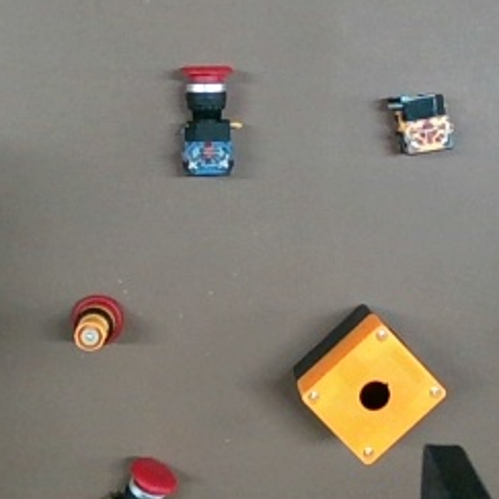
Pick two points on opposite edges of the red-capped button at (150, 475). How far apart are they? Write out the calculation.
Actual span: about 3.7 cm
Endpoints: (131, 466), (175, 488)
Span in pixels = sqrt((175 - 131)^2 + (488 - 466)^2) = 49 px
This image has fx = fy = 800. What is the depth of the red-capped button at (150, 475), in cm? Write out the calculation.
Depth = focal length * actual span / span in pixels = 800 * 3.7 / 49 = 60.4 cm
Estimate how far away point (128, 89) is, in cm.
58.4
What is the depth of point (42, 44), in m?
0.58
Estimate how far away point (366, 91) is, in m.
0.60
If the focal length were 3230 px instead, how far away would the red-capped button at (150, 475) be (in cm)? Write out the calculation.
Depth = focal length * actual span / span in pixels = 3230 * 3.7 / 49 = 243.9 cm
